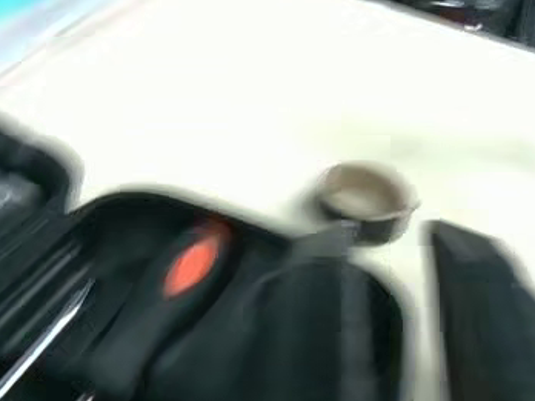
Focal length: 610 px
[request] What's the range from the camera to the black-and-orange screwdriver at <179, 285>? [meters] A rough figure will do.
[reply] Close to 0.22 m.
